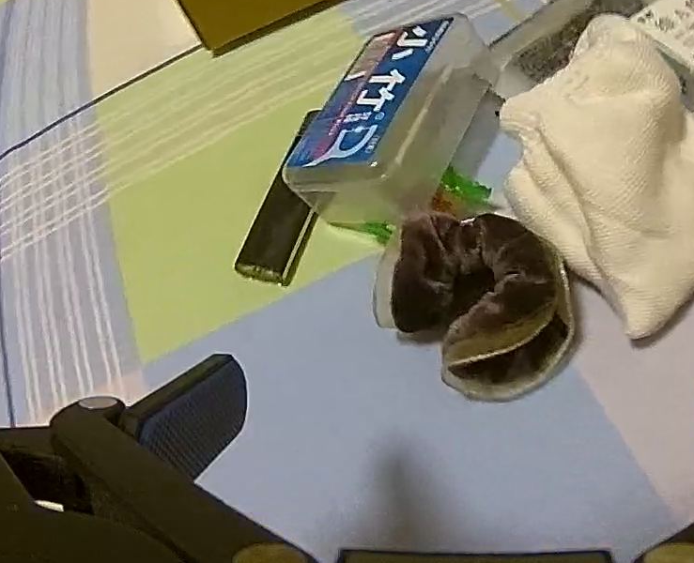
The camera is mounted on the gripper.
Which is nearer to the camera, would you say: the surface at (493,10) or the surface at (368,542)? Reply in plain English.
The surface at (368,542), it seems.
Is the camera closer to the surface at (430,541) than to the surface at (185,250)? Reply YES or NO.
YES
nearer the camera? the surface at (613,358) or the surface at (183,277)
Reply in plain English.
The surface at (613,358) sits closer.
